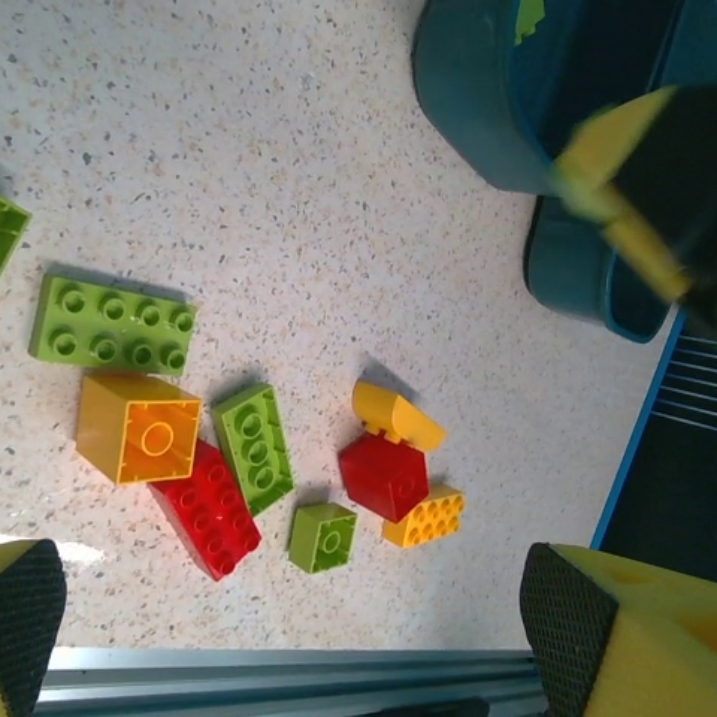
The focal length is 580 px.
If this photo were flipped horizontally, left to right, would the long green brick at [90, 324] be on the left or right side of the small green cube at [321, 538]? right
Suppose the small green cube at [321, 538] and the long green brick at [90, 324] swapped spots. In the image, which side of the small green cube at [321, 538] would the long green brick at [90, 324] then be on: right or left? right
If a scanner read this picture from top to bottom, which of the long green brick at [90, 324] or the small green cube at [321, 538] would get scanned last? the small green cube
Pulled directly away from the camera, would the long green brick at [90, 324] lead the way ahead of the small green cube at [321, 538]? no
